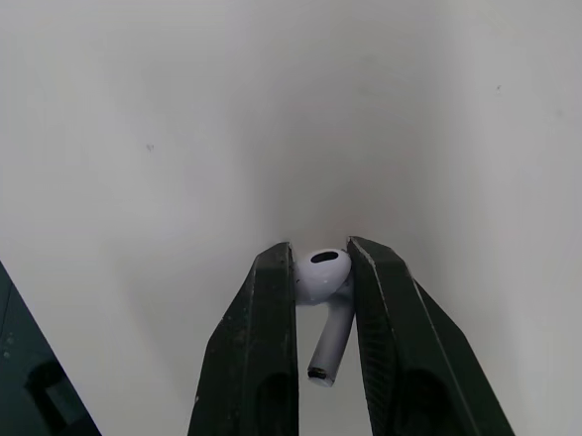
From the viewpoint of this photo, the point at (266,219) is 10.3 cm away.
From where the picture was taken, the point at (359,248) is about 8.9 cm away.
Between the point at (333,125) and the point at (513,329), the distance is 8.3 cm.
A straight line from the point at (266,219) to the point at (486,159) would be 6.0 cm long.
The point at (513,329) has a depth from the camera of 11.7 cm.
The picture puts the point at (486,159) at a depth of 10.1 cm.
The point at (511,289) lies at roughly 11.3 cm from the camera.
The depth of the point at (222,165) is 9.8 cm.
